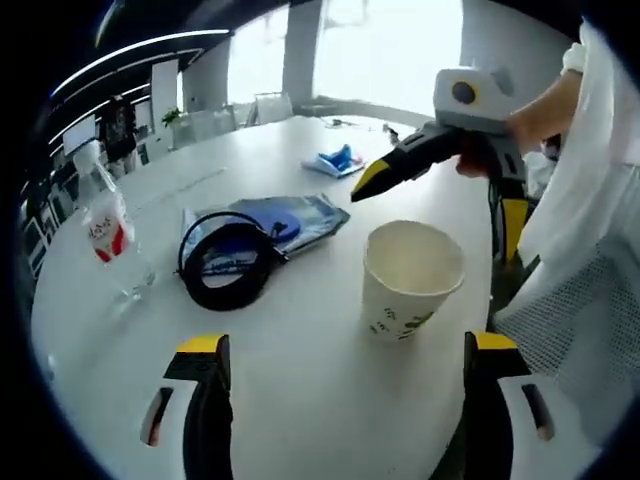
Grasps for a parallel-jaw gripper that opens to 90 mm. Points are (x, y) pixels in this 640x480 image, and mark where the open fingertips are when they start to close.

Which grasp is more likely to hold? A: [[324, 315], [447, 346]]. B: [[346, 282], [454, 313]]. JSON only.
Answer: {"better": "B", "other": "slips"}

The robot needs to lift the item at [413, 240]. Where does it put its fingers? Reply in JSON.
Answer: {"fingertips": [[351, 257], [460, 305]]}

